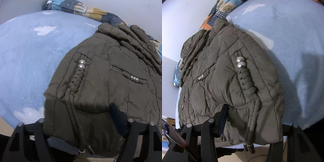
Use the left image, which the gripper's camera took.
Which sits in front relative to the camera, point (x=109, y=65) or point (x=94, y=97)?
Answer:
point (x=94, y=97)
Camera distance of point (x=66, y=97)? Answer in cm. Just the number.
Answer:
9.0
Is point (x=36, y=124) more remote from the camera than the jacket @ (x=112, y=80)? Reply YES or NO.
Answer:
NO
